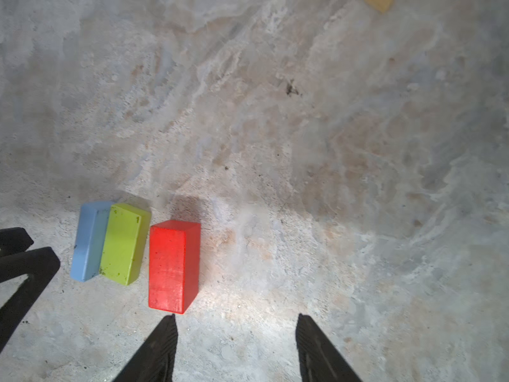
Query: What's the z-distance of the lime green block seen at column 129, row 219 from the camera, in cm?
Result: 17.7 centimeters
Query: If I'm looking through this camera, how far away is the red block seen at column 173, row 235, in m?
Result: 0.154 meters
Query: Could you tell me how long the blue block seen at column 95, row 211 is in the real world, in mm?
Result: 63 millimeters
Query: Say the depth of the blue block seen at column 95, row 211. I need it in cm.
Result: 16.8 centimeters
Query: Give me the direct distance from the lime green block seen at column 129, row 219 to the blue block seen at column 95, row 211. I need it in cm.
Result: 2.5 centimeters
